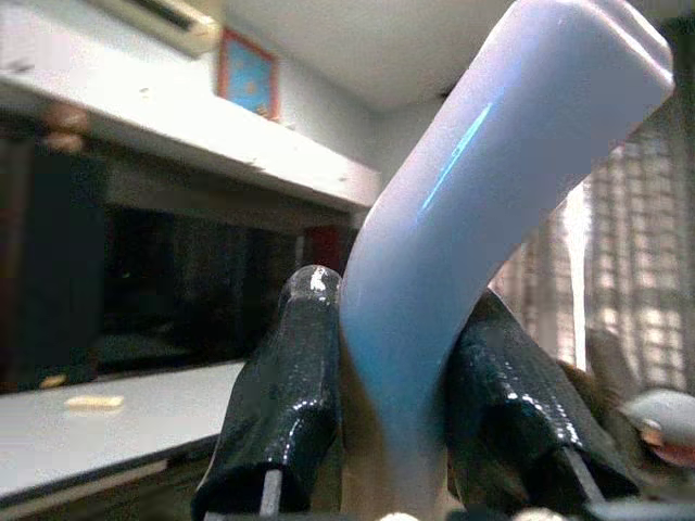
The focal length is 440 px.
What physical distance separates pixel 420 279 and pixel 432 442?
0.028 metres

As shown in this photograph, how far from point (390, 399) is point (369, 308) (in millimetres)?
15

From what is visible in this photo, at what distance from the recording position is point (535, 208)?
0.213 feet

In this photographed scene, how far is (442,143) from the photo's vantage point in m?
0.066

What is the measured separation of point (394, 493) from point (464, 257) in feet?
0.134

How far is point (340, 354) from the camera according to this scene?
0.239 feet

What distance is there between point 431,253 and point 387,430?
30 millimetres

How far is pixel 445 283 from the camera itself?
65 mm

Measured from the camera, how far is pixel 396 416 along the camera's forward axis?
0.071 meters

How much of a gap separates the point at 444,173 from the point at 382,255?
0.050 feet

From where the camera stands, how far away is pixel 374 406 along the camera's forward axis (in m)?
0.071

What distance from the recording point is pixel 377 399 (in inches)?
2.80

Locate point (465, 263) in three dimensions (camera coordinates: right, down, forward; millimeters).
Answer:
(17, 1, 65)

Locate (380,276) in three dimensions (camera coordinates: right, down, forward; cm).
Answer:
(0.5, 0.3, 6.8)

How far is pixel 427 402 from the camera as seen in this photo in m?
0.071

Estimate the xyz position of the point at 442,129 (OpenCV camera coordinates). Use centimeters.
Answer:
(1.5, -1.9, 6.8)

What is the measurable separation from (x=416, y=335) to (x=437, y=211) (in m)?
0.019

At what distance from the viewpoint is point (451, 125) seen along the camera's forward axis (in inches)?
2.62
